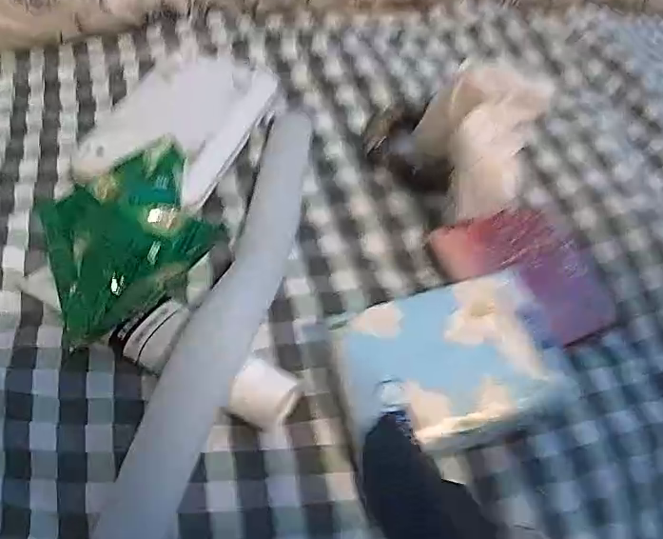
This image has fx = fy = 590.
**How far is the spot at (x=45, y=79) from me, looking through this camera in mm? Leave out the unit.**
288

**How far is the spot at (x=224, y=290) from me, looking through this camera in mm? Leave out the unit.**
193

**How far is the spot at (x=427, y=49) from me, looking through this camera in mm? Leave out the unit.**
336

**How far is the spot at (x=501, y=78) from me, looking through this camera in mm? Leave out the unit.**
249

